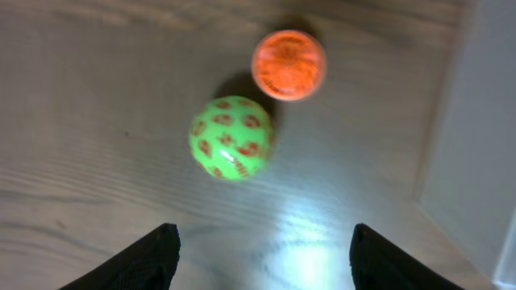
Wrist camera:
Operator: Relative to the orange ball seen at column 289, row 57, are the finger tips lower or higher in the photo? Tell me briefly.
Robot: The finger tips are lower in the photo.
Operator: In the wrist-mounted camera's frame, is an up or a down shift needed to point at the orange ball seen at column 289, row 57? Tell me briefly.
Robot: Up, in the camera frame.
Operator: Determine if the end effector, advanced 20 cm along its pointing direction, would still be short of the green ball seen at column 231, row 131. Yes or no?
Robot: No.
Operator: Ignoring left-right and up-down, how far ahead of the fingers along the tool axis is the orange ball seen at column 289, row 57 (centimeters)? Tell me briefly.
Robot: Close to 13.3 cm.
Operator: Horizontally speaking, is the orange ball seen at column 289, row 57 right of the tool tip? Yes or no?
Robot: Yes.
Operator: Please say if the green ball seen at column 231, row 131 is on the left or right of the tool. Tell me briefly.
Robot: Hmm, left.
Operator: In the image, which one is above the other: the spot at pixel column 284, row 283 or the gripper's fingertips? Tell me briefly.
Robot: The gripper's fingertips appear above the spot at pixel column 284, row 283 in the image.
